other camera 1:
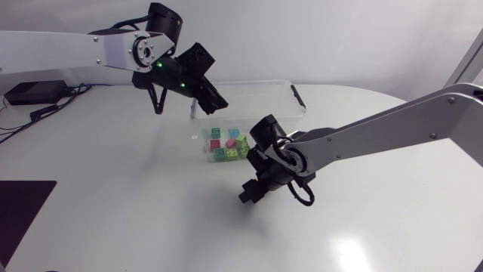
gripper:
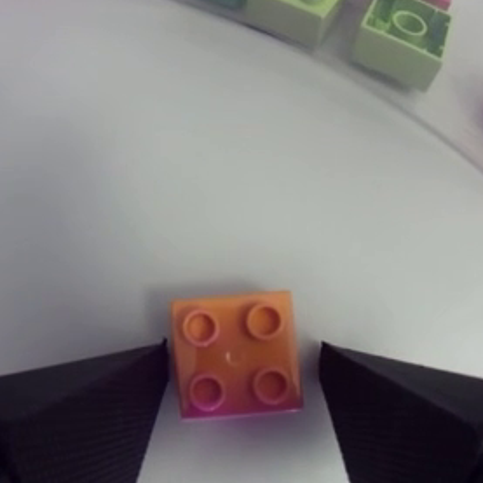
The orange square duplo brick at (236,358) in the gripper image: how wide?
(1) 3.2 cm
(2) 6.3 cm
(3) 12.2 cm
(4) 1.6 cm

(1) 3.2 cm

